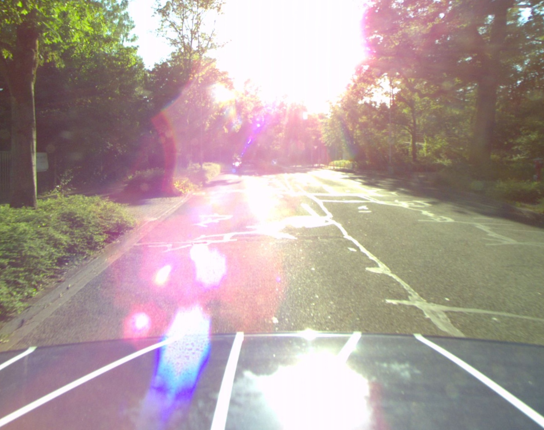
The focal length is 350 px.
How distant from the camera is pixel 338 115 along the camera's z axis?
50.6 m

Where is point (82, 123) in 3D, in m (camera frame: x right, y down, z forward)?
(-8.26, -3.91, 13.83)

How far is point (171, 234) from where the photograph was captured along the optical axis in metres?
8.03

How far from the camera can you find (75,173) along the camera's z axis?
50.7 ft

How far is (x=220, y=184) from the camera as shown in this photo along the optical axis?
21.3 m

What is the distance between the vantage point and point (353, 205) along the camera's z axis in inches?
535

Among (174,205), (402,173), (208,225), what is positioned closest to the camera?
(208,225)

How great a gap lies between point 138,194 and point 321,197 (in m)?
8.24

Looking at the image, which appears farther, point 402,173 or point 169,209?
point 402,173

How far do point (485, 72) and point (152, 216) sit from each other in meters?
18.5

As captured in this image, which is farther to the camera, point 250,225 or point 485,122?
point 485,122

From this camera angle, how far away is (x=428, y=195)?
17996mm

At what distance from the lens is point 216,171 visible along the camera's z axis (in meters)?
30.8

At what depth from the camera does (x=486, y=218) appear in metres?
11.4

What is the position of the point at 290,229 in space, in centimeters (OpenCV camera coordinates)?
(41, 33, 907)

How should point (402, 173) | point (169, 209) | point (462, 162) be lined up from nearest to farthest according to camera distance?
point (169, 209) < point (402, 173) < point (462, 162)

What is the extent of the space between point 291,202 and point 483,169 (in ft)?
52.3

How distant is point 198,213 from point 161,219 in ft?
4.47

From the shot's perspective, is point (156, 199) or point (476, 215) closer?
point (476, 215)

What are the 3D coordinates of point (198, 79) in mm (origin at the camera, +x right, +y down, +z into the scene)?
(-5092, -9108, 21997)

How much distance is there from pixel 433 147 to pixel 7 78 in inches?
1296

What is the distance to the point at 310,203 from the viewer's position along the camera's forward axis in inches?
544

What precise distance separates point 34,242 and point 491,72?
850 inches
